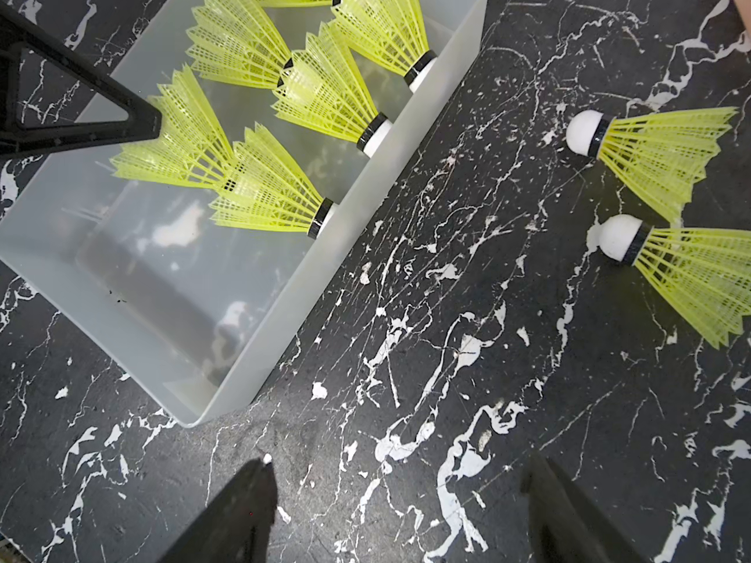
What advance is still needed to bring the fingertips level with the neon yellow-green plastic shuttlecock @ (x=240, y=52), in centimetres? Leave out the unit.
21
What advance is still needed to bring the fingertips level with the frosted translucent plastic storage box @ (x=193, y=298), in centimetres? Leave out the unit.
17
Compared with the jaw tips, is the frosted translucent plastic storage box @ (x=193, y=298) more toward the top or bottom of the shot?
top
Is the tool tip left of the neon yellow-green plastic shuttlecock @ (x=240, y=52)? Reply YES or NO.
NO
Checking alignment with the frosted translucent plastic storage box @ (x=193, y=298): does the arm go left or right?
left
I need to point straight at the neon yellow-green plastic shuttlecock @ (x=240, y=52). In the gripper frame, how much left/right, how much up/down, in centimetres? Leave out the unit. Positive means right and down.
[-10, -9]
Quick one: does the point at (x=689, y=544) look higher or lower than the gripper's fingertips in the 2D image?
lower
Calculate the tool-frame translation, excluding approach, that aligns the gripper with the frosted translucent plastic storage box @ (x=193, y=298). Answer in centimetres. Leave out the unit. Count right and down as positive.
[-14, 6]
